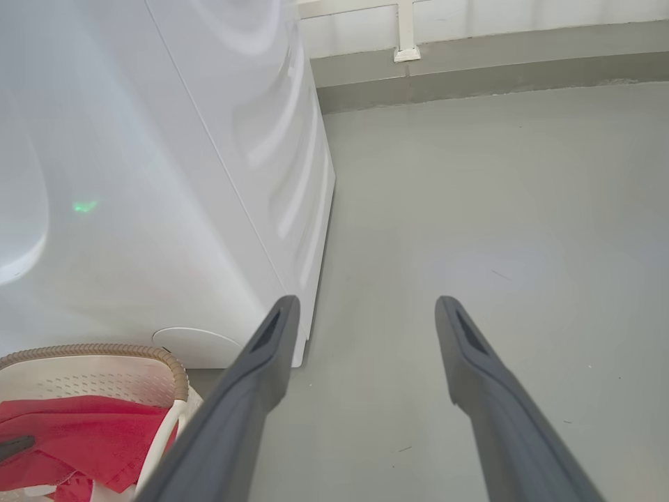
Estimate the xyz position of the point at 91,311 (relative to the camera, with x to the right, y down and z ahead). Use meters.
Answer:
(-0.242, 0.060, 0.350)

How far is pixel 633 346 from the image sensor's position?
0.357 metres

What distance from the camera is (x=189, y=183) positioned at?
8.68 inches

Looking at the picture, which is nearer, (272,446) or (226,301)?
(226,301)

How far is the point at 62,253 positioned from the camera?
0.921 feet

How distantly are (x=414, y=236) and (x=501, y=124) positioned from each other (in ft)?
1.206

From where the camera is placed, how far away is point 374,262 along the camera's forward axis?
521 mm

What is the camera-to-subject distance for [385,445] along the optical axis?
34.9 cm

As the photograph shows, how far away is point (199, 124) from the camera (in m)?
0.231

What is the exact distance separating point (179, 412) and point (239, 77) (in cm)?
28.1

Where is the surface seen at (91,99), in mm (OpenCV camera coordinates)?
(-124, -78, 177)

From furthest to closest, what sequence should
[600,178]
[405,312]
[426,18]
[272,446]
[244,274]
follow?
[426,18], [600,178], [405,312], [272,446], [244,274]

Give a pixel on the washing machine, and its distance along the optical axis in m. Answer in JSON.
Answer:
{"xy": [140, 180], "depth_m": 0.214}

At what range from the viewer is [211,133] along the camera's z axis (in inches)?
9.57

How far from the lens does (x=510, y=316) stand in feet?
1.360

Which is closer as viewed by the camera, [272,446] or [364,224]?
[272,446]

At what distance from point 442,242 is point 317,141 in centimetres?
24.8

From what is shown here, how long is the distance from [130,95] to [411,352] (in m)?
0.369
